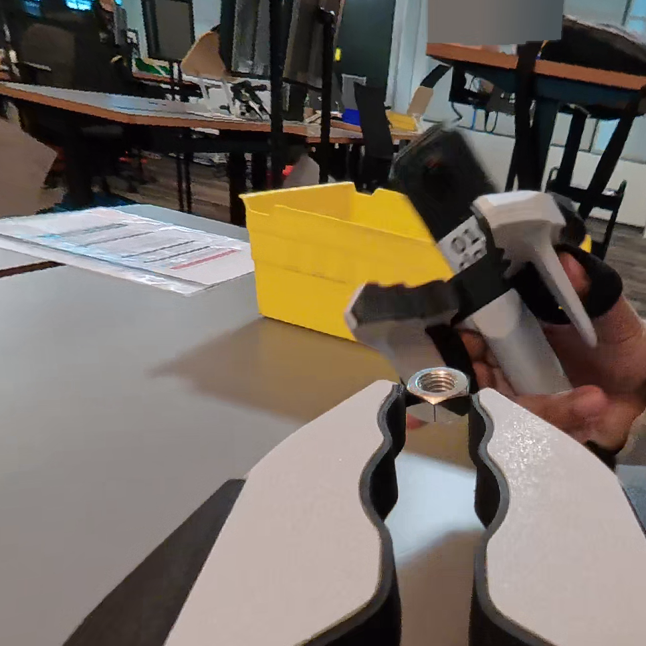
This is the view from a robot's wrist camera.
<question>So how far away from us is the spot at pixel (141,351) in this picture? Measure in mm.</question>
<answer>450</answer>
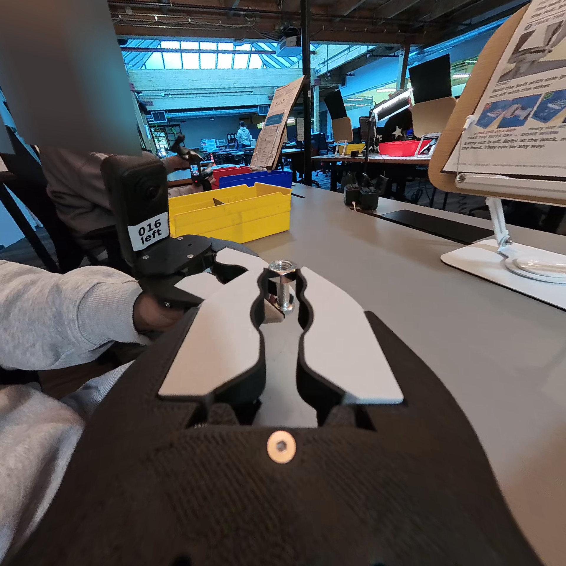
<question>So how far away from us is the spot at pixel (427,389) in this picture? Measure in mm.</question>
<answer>67</answer>
